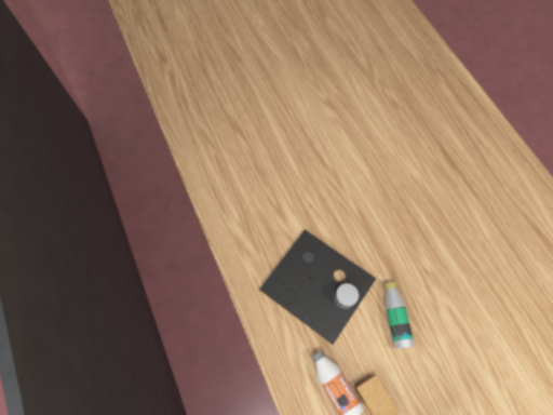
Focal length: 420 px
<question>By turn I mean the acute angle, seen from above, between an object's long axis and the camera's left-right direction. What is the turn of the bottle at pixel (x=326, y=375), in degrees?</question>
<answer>roughly 59°</answer>
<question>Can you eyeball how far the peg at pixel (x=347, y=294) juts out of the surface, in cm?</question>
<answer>roughly 4.0 centimeters</answer>
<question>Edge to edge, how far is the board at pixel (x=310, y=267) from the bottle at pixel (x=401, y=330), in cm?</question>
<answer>roughly 2.2 centimeters</answer>
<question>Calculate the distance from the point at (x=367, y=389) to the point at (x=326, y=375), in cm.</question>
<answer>roughly 9.3 centimeters</answer>
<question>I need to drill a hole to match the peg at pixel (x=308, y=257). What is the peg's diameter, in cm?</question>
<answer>roughly 2.8 centimeters</answer>
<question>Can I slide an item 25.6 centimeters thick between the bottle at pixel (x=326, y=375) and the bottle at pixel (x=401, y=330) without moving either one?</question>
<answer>no</answer>
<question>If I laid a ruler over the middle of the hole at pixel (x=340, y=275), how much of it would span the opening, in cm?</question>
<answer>roughly 3.0 centimeters</answer>
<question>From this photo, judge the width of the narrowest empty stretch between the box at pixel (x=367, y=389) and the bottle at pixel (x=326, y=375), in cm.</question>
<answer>roughly 0.9 centimeters</answer>
